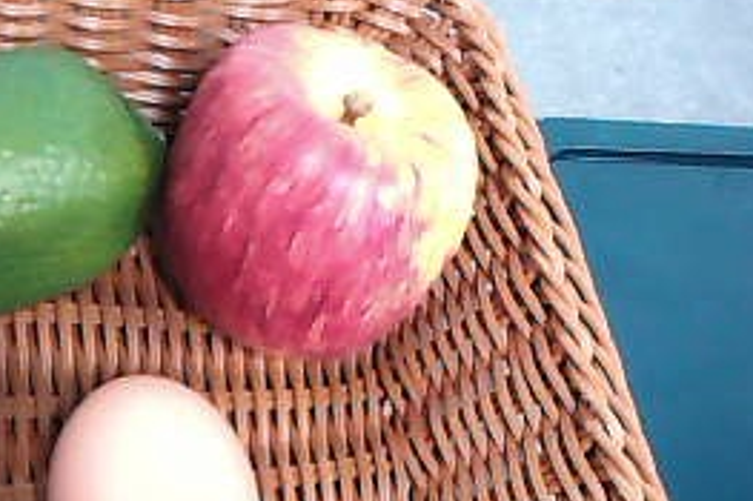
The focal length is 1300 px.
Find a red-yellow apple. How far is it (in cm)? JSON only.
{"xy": [322, 170], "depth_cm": 27.5}
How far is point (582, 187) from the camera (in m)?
0.41
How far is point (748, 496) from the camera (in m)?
0.38
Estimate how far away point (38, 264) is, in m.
0.28
